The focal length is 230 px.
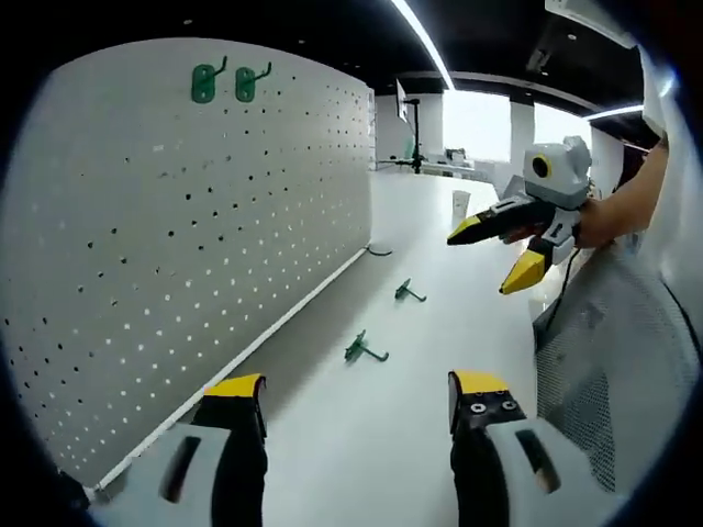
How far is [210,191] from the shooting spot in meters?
0.183

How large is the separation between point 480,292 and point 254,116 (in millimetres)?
422

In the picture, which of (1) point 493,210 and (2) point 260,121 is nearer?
(2) point 260,121

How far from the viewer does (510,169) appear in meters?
4.014

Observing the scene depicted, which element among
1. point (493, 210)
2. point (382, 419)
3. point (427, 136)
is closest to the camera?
point (382, 419)

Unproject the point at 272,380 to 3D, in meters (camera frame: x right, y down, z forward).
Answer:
(-0.095, 0.129, 0.235)

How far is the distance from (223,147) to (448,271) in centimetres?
41.9

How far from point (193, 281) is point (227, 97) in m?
0.188

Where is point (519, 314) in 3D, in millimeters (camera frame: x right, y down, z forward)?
(265, 75, 304)

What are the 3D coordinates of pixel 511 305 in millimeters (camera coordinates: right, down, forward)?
(263, 63, 325)

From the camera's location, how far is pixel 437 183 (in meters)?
1.365

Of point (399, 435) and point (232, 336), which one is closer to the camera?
point (399, 435)

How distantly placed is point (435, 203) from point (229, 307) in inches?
34.76

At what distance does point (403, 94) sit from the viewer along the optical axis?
5.679 ft

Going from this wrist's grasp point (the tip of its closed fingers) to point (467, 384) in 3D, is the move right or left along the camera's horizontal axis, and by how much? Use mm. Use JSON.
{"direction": "right", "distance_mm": 52}

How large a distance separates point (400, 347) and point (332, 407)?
4.50 inches

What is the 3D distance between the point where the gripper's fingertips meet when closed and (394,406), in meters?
0.129

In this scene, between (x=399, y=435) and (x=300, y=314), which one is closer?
(x=399, y=435)

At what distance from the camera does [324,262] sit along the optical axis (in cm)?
38.9

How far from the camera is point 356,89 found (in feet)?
1.112

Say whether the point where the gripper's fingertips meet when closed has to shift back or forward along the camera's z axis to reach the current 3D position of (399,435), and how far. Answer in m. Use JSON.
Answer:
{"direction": "forward", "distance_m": 0.052}

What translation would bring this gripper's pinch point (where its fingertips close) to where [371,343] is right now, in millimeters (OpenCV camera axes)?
(24, 45, 162)

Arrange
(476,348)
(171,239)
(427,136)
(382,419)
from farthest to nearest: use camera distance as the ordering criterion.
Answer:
1. (427,136)
2. (476,348)
3. (382,419)
4. (171,239)

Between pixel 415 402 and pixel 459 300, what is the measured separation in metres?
0.200

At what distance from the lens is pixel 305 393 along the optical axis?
0.222 meters

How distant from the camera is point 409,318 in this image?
1.058 ft

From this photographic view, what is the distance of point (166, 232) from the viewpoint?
0.151 meters
